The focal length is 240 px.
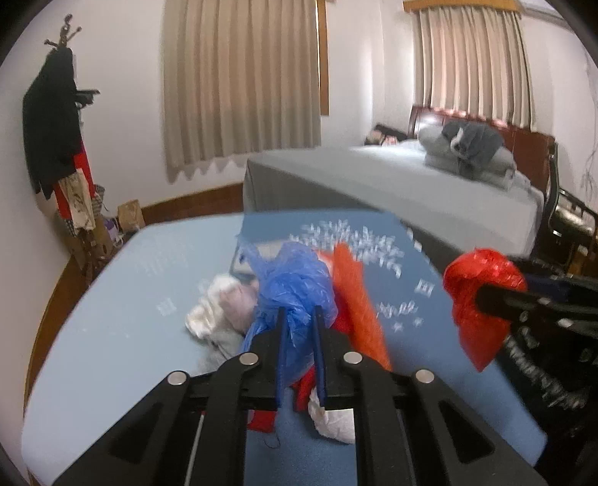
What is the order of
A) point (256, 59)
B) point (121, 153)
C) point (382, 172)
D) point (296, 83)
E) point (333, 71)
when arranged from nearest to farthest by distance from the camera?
point (382, 172) → point (121, 153) → point (256, 59) → point (296, 83) → point (333, 71)

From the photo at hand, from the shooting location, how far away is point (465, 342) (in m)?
0.108

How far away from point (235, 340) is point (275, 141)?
218.0cm

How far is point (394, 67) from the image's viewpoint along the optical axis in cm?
225.9

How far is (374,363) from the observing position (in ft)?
0.235

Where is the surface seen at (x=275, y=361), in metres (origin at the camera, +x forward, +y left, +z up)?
(0.079, 0.009, -0.044)

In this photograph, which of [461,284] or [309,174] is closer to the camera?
[461,284]

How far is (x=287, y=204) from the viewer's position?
1285 millimetres

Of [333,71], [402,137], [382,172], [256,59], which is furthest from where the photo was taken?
[402,137]

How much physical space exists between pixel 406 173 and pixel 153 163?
1.912m

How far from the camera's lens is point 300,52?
1.765 meters

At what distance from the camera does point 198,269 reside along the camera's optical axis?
334mm

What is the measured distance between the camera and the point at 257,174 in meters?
1.545

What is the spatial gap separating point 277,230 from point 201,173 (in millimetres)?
1815

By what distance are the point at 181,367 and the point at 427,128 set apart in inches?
74.73

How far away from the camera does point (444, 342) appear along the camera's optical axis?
0.666 ft

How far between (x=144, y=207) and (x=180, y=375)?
2.169 metres

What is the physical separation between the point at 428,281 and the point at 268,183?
4.160ft

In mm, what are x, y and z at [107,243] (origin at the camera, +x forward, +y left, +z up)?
(1320, 1431, 17)

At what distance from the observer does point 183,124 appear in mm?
1599

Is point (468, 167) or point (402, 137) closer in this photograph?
point (468, 167)

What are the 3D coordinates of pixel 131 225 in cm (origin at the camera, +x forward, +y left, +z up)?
(161.8, 141.5, 16.3)

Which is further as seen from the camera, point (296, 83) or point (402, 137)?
point (402, 137)
